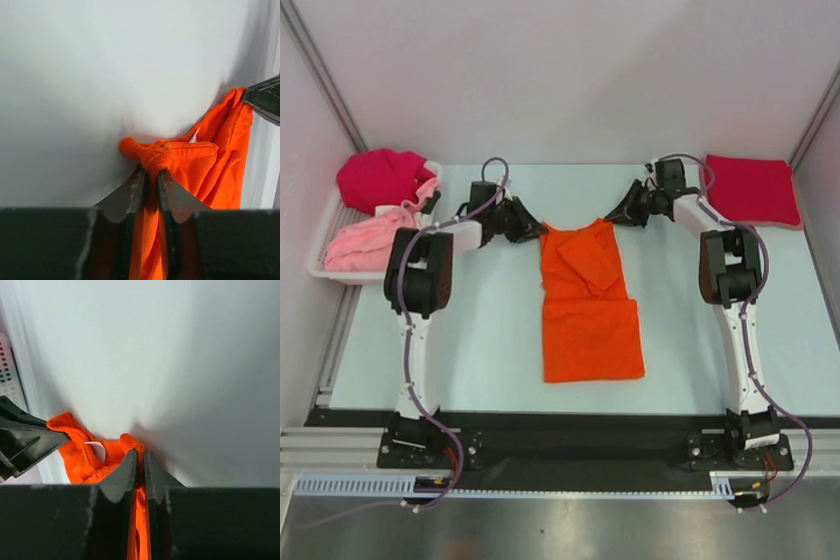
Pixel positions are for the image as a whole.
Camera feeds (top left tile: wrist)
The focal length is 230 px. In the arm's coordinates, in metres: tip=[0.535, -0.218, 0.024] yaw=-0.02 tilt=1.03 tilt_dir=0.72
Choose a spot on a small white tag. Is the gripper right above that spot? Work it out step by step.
Small white tag: at (194, 137)
Where the gripper would land: (144, 164)
Offset right in the image ~ 0.073 m
Offset up in the image ~ 0.003 m
Image right, in the arm's axes = (cos(yaw), sin(yaw)) = (cos(-0.02), sin(-0.02)) = (1.000, -0.020)
Image up, in the arm's axes = (-sin(yaw), cos(yaw)) = (0.020, 1.000)
Move = offset right * image right + offset up * image up = 0.073 * (1.000, -0.020) + 0.003 * (0.020, 1.000) = (0.073, 0.002) m
Goal = tip + move = (0.535, -0.218) + (0.073, 0.002) = (0.608, -0.216) m
Length of the move = sqrt(0.073**2 + 0.002**2) = 0.073 m
Lined up (within 0.02 m)? 0.073 >= 0.02, so no
